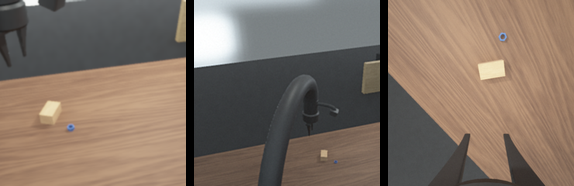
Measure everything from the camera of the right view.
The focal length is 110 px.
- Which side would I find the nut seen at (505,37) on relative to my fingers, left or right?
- Right.
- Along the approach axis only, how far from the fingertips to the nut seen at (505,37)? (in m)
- 0.111 metres.
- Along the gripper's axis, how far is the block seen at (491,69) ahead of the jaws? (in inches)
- 3.7 inches.
